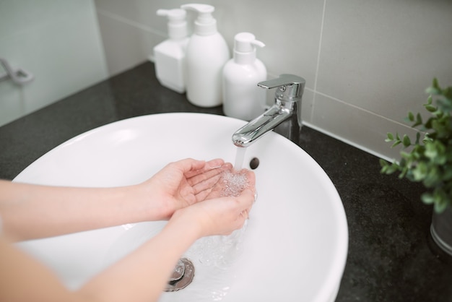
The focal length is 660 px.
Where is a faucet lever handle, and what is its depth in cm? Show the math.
Location: (286, 87)
Edge pixels: (257, 84), (304, 88)
Span in pixels = √((304 - 257)² + (88 - 84)²) = 47 px
Physical span ≈ 7.6 cm
Distance from the camera = focal length × physical span / span in pixels = 660 × 7.6 / 47 = 106.7 cm
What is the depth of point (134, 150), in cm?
111.9
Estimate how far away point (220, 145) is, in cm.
112.7
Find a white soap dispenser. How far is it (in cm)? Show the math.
Location: (205, 58)
Edge pixels: (204, 4), (206, 106)
Span in pixels = √((206 - 204)² + (106 - 4)²) = 102 px
Physical span ≈ 18.2 cm
Distance from the camera = focal length × physical span / span in pixels = 660 × 18.2 / 102 = 117.8 cm
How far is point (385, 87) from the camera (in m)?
1.049
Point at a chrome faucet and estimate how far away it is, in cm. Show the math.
Location: (276, 113)
Edge pixels: (248, 146), (304, 79)
Span in pixels = √((304 - 248)² + (146 - 79)²) = 87 px
Physical span ≈ 14.1 cm
Distance from the camera = focal length × physical span / span in pixels = 660 × 14.1 / 87 = 107.0 cm
